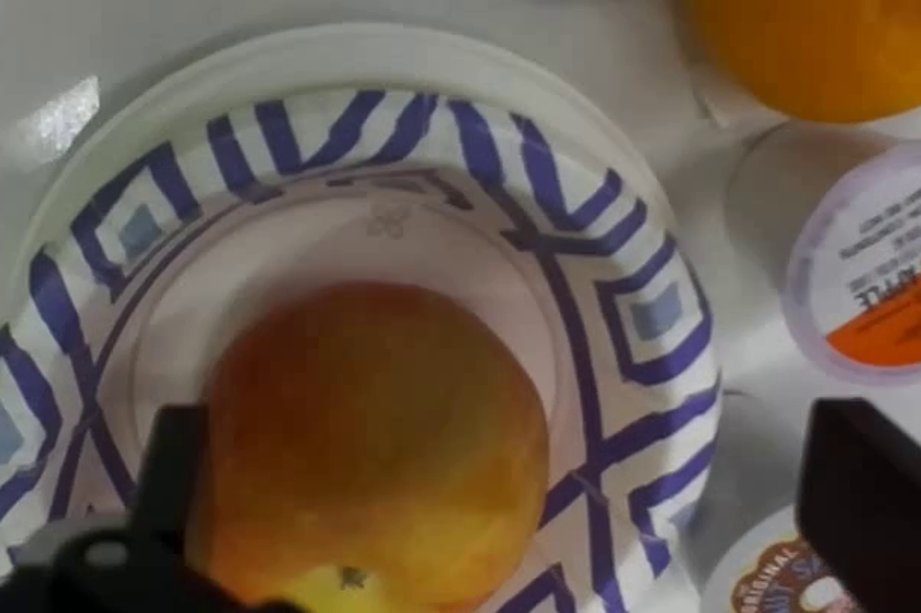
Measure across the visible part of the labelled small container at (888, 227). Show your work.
Real size ~ 4.8 cm
Opposite edges: (872, 383), (895, 139)
Size in pixels = sqrt((895 - 872)**2 + (383 - 139)**2) = 245 px
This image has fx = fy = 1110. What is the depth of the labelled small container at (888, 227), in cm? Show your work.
Distance = focal length * real size / size in pixels = 1110 * 4.8 / 245 = 21.7 cm
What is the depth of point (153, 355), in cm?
24.9
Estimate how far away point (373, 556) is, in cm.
20.5
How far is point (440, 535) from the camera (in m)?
0.205
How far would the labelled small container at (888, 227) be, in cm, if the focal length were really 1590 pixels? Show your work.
Distance = focal length * real size / size in pixels = 1590 * 4.8 / 245 = 31.2 cm
